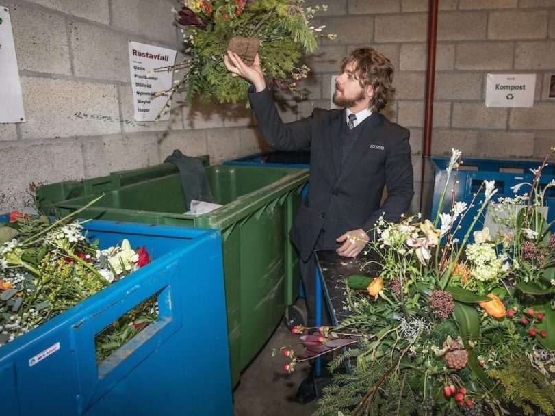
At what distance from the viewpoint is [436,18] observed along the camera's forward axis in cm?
345

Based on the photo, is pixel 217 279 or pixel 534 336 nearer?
pixel 534 336

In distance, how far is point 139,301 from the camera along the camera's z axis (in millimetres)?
908

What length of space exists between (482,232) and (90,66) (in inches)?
77.9

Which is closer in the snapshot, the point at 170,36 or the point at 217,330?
the point at 217,330

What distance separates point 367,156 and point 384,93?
0.37 meters

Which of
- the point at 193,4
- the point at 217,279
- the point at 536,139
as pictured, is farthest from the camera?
the point at 536,139

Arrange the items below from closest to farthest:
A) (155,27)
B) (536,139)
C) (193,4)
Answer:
(193,4), (155,27), (536,139)

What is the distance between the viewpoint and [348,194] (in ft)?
6.78

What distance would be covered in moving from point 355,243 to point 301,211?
567 millimetres

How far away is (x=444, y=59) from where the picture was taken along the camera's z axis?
11.8 ft

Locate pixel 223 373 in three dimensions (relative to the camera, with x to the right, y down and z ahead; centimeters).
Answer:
(-19, 59, 137)

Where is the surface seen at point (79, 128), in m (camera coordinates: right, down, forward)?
(-0.99, -0.40, 1.97)

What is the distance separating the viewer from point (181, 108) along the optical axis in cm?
269

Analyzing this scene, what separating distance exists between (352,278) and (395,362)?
292 millimetres

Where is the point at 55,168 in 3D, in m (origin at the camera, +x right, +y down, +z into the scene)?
(-1.04, -0.18, 1.86)

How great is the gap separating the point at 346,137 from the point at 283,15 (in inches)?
28.0

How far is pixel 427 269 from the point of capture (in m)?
0.99

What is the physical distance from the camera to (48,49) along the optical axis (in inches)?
70.1

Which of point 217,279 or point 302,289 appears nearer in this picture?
point 217,279

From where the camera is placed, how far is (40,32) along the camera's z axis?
5.71 feet

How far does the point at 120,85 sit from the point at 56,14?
46cm

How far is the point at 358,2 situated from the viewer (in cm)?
372
